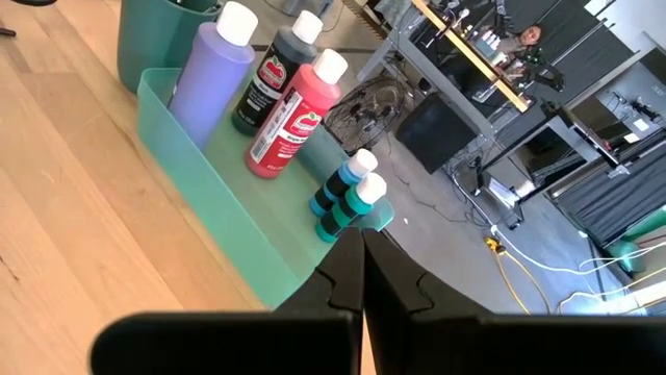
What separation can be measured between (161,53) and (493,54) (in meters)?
3.259

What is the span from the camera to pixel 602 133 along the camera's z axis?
2.740 m

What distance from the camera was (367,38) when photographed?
162.72 inches

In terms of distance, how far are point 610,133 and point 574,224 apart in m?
2.223

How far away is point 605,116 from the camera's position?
105.70 inches

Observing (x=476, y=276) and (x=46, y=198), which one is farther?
(x=476, y=276)

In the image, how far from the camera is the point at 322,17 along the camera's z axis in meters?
3.664

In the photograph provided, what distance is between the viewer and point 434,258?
2.073m

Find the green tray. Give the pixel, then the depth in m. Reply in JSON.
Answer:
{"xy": [225, 218], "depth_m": 0.296}

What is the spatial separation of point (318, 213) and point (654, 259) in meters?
5.373

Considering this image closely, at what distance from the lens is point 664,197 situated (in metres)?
4.111

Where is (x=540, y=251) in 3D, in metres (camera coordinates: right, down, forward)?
(1.979, 0.625, 3.166)

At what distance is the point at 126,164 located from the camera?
315 mm

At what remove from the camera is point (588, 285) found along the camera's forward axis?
3.350 metres

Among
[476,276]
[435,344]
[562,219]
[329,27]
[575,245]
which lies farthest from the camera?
[562,219]

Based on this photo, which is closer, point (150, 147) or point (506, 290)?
point (150, 147)

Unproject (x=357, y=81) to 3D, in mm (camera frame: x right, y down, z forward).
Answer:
(240, -949, 3094)

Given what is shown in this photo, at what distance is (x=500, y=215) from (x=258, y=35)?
260.0 centimetres
